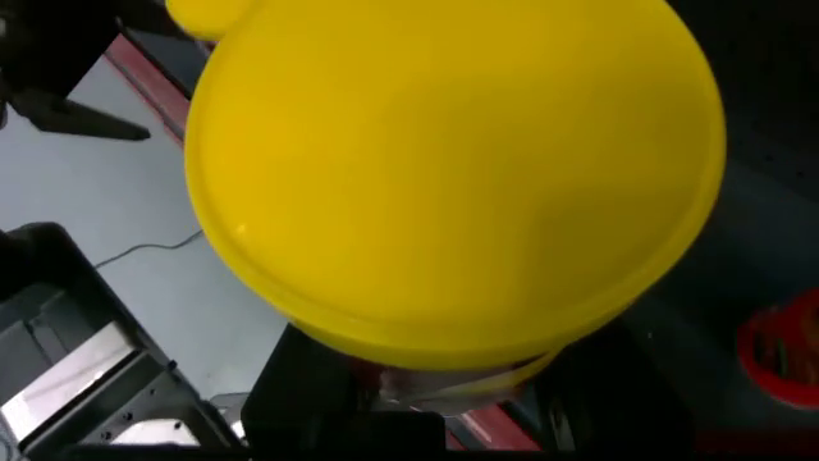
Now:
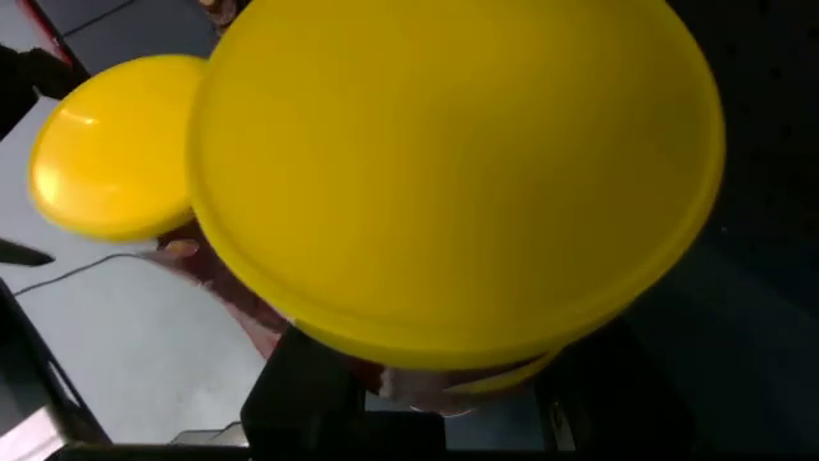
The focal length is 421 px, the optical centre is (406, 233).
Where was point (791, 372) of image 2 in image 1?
[741, 213]
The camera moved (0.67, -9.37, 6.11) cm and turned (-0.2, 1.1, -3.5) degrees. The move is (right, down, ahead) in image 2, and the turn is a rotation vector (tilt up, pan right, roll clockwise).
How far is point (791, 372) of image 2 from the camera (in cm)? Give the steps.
Match in image 1: (741, 213)
Lens distortion: small
Without the rotation = (741, 213) rotated by (0.2, -1.1, 3.5) degrees = (729, 232)
Parallax in y = 232 - 372 = -140 px
Pixels from centre = 232 - 233 = -1 px
Depth = (focal length * move down - pixels from centre * move ahead) / parallax = (421 * (-9.37) - (-1) * 6.11) / (-140) = (-3944.77 - (-6.11)) / (-140) = -3938.66 / (-140) = 28.1 cm
